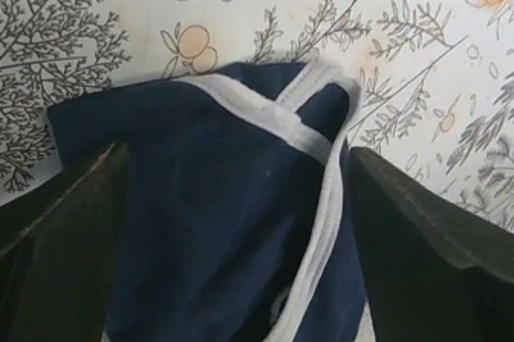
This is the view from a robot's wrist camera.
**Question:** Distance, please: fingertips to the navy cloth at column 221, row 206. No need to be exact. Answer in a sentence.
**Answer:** Measured at the fingertips, my distance to the navy cloth at column 221, row 206 is 3 cm.

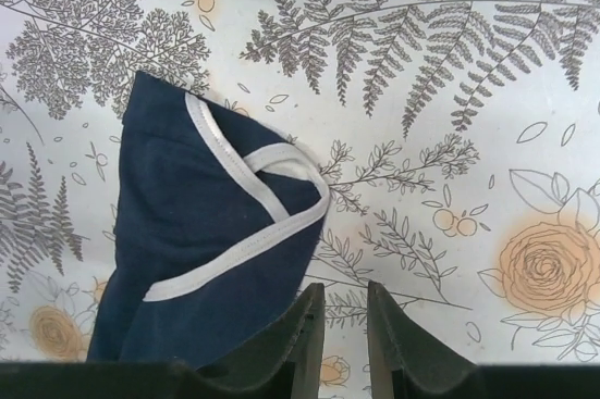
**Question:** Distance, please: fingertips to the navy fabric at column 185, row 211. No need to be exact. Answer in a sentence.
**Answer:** Measured at the fingertips, my distance to the navy fabric at column 185, row 211 is 10 cm.

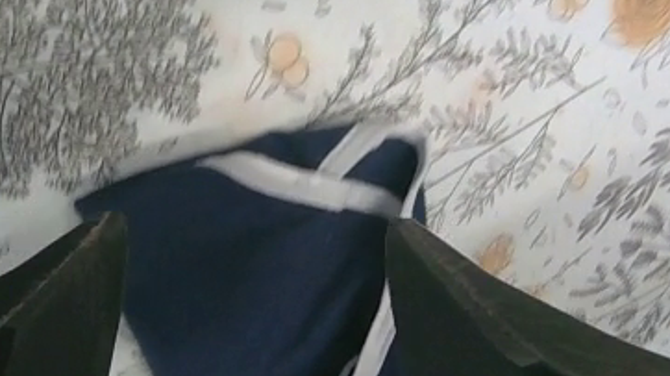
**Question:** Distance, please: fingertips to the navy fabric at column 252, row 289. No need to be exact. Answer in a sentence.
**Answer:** Measured at the fingertips, my distance to the navy fabric at column 252, row 289 is 7 cm.

